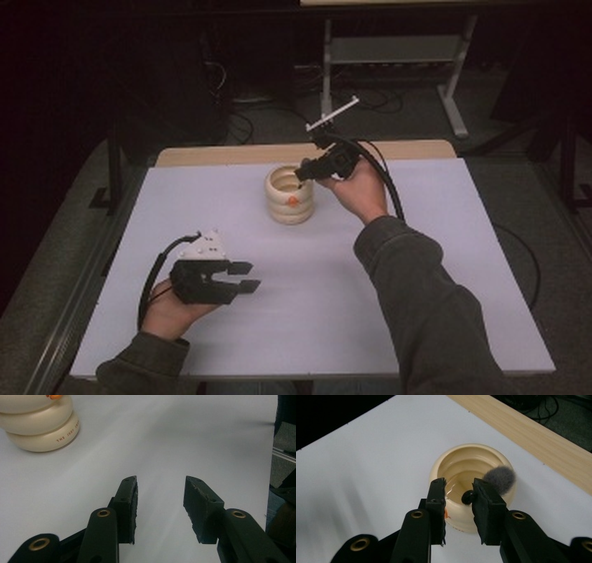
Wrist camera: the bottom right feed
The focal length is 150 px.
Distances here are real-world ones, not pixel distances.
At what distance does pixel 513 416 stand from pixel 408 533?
0.399 metres

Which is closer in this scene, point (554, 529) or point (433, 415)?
point (554, 529)

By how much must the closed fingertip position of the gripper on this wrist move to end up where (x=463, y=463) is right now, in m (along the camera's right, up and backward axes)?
(0.020, 0.028, -0.110)

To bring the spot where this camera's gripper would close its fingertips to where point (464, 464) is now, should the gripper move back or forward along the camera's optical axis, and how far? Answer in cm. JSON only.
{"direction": "forward", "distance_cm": 11.2}

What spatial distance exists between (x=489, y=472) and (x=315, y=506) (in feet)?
1.162

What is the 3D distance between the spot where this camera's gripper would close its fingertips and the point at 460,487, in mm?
140

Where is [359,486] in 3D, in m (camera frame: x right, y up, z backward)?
(-0.170, -0.015, -0.306)

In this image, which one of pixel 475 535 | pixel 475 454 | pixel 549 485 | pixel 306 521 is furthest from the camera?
pixel 306 521

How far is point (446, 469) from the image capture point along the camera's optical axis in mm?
208

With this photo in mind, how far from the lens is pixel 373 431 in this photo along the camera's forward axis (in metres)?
0.375

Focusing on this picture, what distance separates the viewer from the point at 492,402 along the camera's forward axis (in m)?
0.397

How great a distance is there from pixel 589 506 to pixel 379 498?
0.348 meters

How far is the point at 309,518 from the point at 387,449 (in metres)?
0.200

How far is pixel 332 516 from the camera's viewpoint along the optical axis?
28.4 cm

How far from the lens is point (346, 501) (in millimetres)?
294

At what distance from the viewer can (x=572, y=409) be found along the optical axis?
1.229 metres

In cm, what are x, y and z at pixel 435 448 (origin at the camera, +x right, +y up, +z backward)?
(-1.7, 6.6, -32.4)

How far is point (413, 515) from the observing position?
0.069m

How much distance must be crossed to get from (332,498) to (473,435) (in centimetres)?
31.7

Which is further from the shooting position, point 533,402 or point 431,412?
point 533,402

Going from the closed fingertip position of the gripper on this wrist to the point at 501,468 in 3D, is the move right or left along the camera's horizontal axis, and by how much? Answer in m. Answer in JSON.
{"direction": "right", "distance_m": 0.033}

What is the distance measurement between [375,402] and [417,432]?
0.812 feet

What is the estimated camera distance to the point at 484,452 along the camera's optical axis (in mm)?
196

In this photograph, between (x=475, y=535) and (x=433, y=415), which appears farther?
(x=433, y=415)

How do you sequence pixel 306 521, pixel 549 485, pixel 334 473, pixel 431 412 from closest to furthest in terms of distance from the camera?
1. pixel 549 485
2. pixel 306 521
3. pixel 334 473
4. pixel 431 412

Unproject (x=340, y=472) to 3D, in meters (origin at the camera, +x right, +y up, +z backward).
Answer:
(-0.226, 0.013, -0.329)

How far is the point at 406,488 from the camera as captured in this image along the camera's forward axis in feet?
0.948
